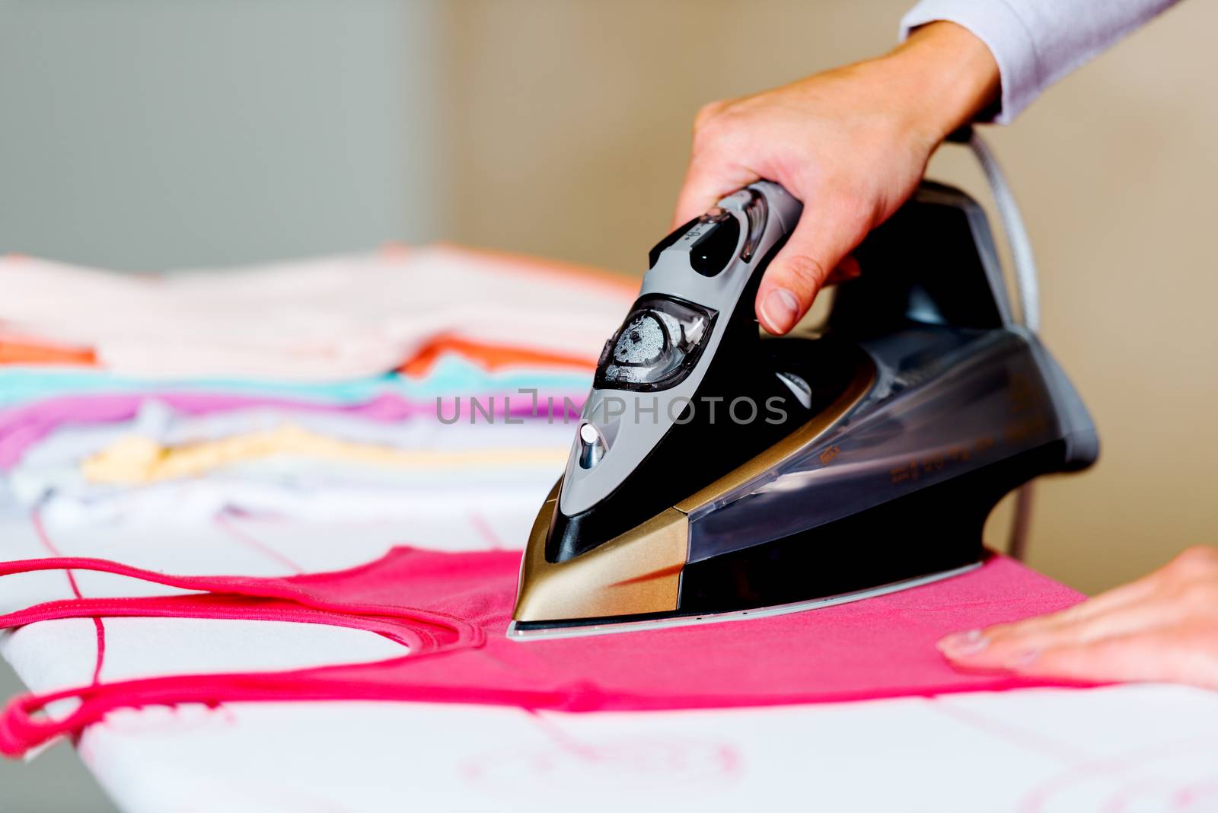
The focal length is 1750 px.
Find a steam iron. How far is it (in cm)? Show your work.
Location: (795, 430)
Edge pixels: (523, 566), (1015, 323)
Apparent size = sqrt((1015 - 523)^2 + (566 - 323)^2) = 549 px
True size: about 25.5 cm
Distance from the camera = focal length * true size / apparent size = 1750 * 25.5 / 549 = 81.3 cm
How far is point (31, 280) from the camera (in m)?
1.115
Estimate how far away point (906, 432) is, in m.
0.835
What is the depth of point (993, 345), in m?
0.903
